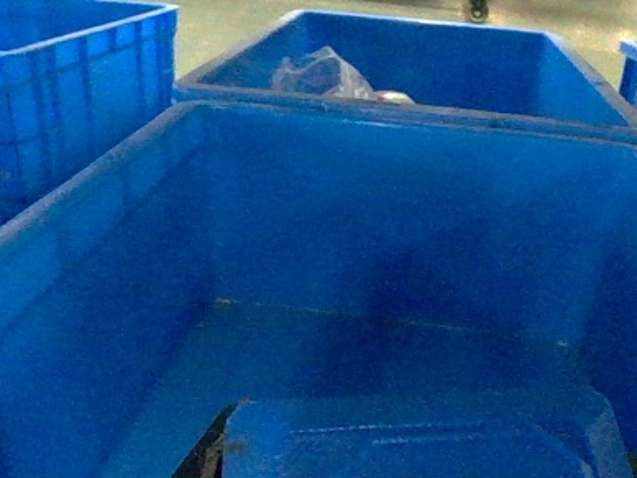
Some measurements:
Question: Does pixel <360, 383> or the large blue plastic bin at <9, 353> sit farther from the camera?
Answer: Pixel <360, 383>.

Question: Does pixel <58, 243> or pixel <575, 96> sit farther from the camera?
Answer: Pixel <575, 96>.

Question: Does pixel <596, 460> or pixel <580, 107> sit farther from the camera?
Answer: Pixel <580, 107>.

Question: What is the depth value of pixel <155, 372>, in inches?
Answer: ~16.8 inches.

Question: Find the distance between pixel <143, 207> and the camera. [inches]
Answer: ~15.1 inches.

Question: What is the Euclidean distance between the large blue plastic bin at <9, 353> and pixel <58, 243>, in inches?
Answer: ~2.1 inches.

